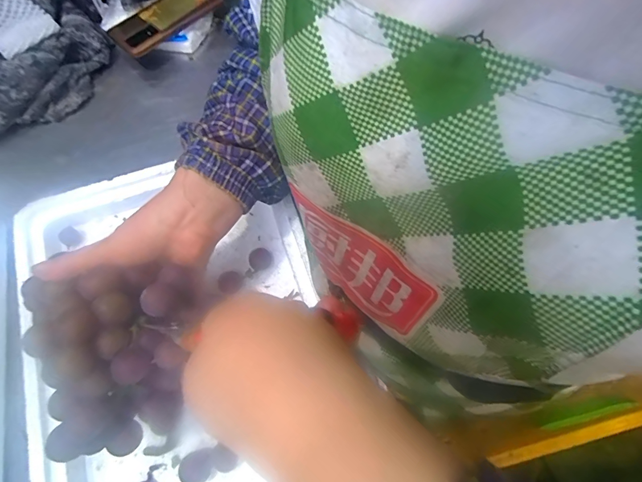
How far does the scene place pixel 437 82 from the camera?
0.14 meters

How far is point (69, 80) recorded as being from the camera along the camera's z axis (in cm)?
48.3

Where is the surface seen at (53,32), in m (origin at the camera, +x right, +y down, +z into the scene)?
(-0.353, -0.275, 0.465)

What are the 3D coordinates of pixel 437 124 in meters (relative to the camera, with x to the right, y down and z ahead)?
(0.048, -0.048, 0.145)

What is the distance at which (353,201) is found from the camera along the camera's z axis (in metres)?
0.20

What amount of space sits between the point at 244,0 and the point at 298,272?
0.25m

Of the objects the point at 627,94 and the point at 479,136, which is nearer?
the point at 627,94

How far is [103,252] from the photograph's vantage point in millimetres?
265

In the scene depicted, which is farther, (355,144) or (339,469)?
(355,144)

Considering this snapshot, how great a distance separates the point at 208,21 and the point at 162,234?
419 millimetres

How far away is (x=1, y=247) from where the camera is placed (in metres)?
0.38

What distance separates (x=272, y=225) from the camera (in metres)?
0.41

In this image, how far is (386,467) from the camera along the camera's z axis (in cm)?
8.6

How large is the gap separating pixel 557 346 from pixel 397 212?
90 mm

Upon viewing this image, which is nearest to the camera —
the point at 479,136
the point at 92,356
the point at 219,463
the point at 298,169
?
the point at 479,136

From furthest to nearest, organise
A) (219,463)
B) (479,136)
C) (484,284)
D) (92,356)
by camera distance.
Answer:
1. (219,463)
2. (92,356)
3. (484,284)
4. (479,136)

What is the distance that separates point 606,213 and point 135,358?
276 mm

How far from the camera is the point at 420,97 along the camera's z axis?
144 millimetres

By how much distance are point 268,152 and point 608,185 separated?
23.9 centimetres

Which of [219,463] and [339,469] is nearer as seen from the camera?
[339,469]

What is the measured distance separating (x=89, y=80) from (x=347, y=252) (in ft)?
1.62

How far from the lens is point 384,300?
23.5 centimetres

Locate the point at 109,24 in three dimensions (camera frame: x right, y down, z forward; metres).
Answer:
(-0.307, -0.314, 0.513)
